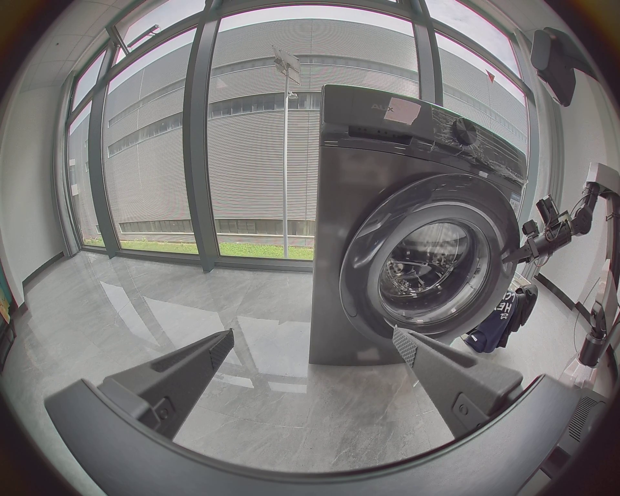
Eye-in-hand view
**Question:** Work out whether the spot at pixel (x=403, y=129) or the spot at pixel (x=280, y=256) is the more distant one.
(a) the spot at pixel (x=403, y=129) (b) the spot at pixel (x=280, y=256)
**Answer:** (b)

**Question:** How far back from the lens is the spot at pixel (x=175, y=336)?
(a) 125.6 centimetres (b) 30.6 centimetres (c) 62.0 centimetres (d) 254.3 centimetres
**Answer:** (c)

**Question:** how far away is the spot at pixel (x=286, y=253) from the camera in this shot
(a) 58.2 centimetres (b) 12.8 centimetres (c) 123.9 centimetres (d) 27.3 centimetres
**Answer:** (c)

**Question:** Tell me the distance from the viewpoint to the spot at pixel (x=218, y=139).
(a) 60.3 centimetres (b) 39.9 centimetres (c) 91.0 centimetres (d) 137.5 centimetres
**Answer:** (c)

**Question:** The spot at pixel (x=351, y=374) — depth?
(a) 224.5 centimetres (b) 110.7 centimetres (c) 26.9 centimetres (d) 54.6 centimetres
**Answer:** (d)

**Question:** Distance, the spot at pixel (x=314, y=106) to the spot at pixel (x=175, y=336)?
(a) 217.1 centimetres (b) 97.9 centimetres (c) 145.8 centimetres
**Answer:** (c)

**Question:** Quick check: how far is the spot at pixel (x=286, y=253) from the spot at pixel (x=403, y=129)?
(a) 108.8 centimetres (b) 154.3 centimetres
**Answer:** (a)

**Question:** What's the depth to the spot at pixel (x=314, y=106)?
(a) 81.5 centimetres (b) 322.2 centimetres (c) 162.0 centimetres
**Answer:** (a)

